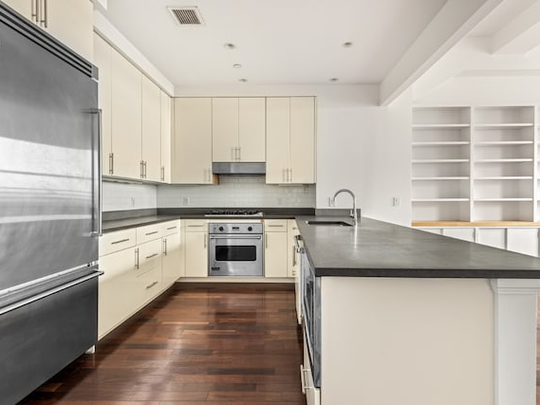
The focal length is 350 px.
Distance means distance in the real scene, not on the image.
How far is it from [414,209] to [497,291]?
4.06 meters

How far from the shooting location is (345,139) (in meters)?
4.64

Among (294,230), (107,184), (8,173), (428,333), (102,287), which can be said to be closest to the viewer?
(428,333)

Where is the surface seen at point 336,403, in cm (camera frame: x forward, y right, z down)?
(125, 24, 71)

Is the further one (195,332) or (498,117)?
(498,117)

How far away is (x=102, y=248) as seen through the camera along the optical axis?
2.56 meters

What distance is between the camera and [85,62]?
228 cm

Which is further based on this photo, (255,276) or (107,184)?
(255,276)

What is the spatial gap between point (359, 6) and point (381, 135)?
218cm

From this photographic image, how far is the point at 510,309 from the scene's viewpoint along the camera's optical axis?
3.94 feet

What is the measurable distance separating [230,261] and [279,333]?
69.1 inches

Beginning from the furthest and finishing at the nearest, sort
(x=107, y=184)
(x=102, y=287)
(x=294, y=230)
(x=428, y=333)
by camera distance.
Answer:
1. (x=294, y=230)
2. (x=107, y=184)
3. (x=102, y=287)
4. (x=428, y=333)

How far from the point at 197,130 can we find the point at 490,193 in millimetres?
4163

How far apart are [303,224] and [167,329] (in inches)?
57.1

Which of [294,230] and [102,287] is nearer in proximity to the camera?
[102,287]

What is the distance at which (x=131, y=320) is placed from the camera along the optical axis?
3.27m

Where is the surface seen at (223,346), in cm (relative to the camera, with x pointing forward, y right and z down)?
(265, -34, 107)

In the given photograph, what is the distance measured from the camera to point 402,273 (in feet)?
3.79

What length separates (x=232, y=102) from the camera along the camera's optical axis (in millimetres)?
4706

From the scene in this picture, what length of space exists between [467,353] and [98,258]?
2211 mm

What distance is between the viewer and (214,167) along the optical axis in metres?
4.75

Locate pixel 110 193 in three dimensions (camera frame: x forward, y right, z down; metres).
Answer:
(3.77, -1.67, -0.10)

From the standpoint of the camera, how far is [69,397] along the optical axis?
6.58ft
